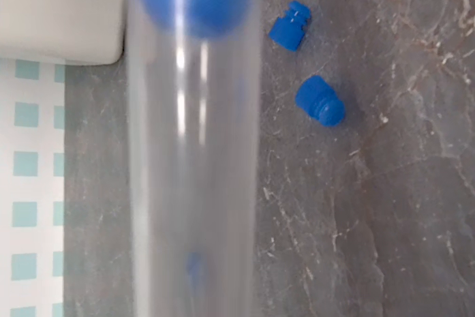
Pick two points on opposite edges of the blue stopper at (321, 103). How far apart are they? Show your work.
Physical size ~ 2.3 cm
Edge pixels: (302, 84), (339, 121)
Size in pixels = sqrt((339 - 302)**2 + (121 - 84)**2) = 52 px
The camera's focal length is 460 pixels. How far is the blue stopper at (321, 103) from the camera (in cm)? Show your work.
Depth = focal length * physical size / size in pixels = 460 * 2.3 / 52 = 20.3 cm
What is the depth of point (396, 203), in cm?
18.5
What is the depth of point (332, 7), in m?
0.218
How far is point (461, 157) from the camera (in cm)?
16.4
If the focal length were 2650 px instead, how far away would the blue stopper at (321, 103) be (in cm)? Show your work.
Depth = focal length * physical size / size in pixels = 2650 * 2.3 / 52 = 117.2 cm
